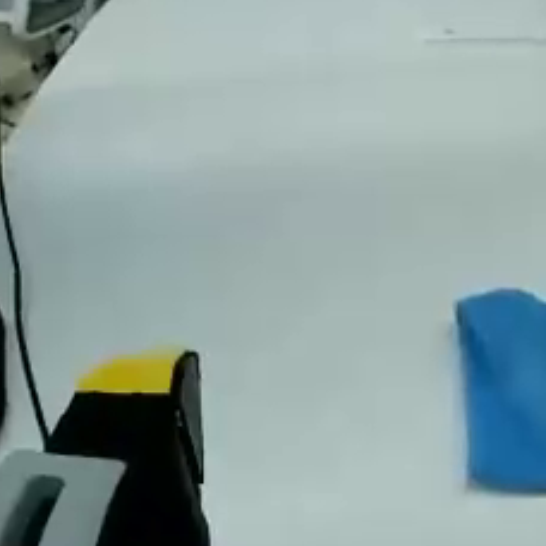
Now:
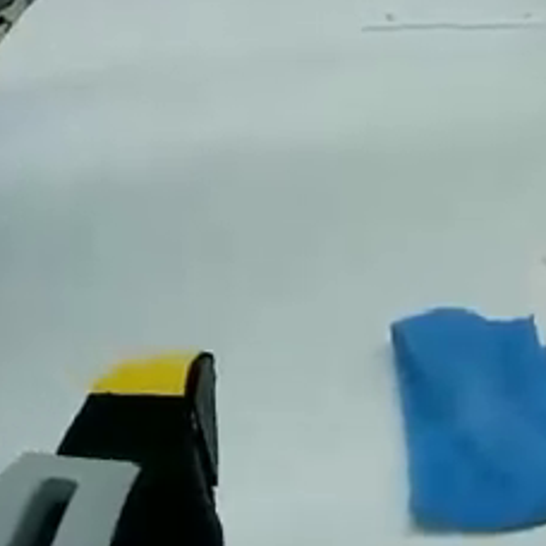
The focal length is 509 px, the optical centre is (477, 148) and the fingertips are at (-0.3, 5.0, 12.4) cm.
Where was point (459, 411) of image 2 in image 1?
[515, 383]
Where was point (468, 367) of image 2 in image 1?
[524, 344]
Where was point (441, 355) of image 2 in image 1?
[500, 332]
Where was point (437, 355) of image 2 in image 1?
[496, 332]
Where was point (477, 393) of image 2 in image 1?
[532, 368]
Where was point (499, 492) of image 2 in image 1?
out of view
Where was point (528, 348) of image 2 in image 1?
out of view
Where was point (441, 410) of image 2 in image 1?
[499, 382]
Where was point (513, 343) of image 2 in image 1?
out of view
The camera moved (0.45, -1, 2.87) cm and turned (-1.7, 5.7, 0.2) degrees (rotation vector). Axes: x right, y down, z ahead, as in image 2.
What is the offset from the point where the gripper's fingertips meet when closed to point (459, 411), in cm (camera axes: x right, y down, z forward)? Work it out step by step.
Match in image 1: (515, 383)
Lens distortion: too large to triangulate
Depth ~ 21.0 cm
Right of the camera ~ -0.8 cm
Down from the camera ~ 12.0 cm
Offset = (right, down, depth) - fingertips = (-0.8, 12.0, 21.0) - (-0.3, 5.0, 12.4) = (-0.5, 7.0, 8.6) cm
Between the fingers? no
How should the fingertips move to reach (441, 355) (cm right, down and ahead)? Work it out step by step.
Match in image 1: (500, 332)
Lens distortion: too large to triangulate
Depth ~ 22.7 cm
Right of the camera ~ -1.7 cm
Down from the camera ~ 9.8 cm
Offset = (right, down, depth) - fingertips = (-1.7, 9.8, 22.7) - (-0.3, 5.0, 12.4) = (-1.4, 4.8, 10.3) cm
Between the fingers? no
